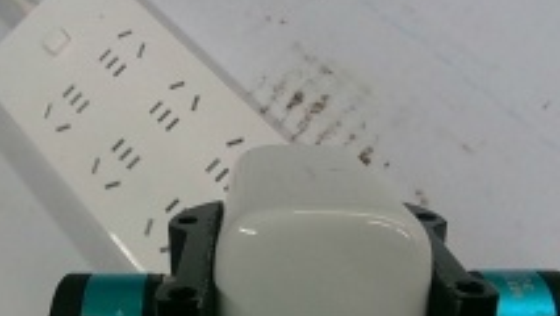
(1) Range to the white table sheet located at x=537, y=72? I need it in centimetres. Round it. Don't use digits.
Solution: Twenty-seven centimetres.
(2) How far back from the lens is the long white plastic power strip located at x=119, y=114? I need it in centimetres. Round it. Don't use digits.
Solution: Twenty-seven centimetres.
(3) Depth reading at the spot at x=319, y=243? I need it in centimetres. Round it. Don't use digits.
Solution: Eight centimetres.
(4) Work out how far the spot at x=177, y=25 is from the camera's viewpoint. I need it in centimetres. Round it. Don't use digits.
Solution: Thirty-one centimetres.
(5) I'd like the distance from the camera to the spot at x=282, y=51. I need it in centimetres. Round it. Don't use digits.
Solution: Thirty centimetres.
